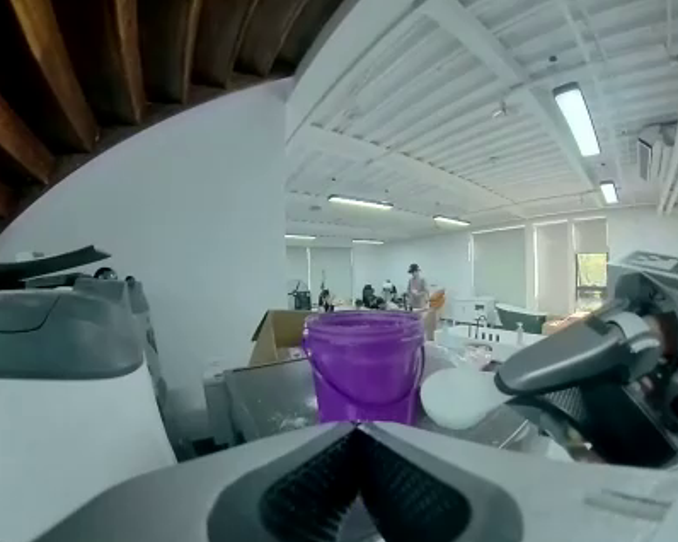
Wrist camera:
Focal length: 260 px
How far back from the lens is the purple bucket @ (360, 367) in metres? 0.27 metres
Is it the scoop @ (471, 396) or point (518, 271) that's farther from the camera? point (518, 271)
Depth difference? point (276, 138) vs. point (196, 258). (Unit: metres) 0.27 metres
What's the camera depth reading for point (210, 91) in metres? 1.28 metres
